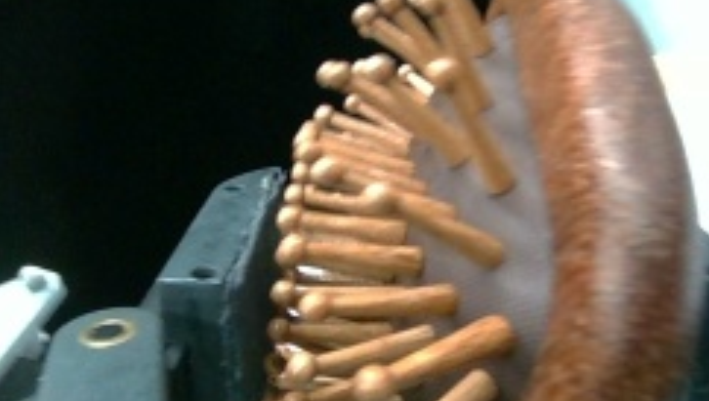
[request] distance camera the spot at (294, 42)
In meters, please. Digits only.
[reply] 1.42
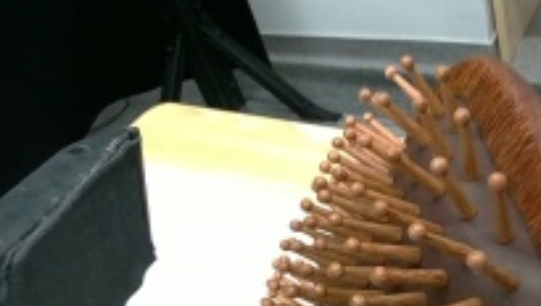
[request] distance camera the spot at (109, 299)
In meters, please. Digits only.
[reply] 0.09
